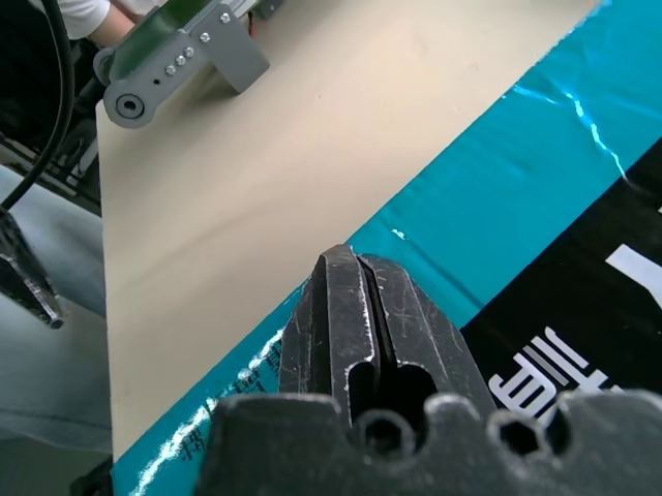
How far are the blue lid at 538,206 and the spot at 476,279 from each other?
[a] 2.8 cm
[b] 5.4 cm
a
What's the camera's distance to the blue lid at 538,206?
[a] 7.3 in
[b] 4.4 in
b
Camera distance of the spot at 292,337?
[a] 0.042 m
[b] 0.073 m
b
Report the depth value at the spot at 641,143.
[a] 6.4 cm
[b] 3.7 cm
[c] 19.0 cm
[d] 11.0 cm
d
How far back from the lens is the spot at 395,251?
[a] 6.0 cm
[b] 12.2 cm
b
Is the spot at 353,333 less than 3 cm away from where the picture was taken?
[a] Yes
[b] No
b
